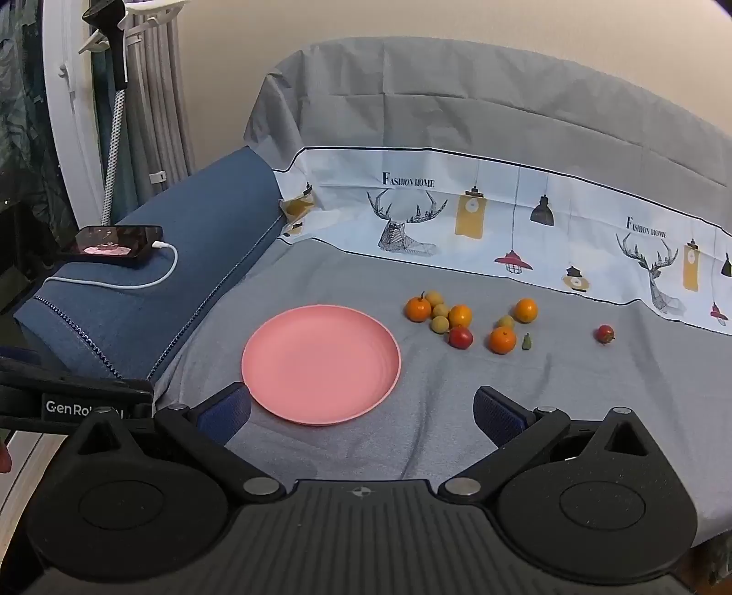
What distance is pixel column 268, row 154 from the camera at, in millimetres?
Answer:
Approx. 698 millimetres.
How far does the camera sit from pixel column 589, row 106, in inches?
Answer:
Approx. 21.5 inches.
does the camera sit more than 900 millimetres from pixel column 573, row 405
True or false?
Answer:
False.
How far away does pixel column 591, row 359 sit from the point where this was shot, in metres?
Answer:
Approx. 0.437 metres.
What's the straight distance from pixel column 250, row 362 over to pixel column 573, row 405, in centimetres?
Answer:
Approx. 42.9 centimetres.
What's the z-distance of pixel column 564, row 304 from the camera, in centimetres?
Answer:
Approx. 53.9 centimetres.
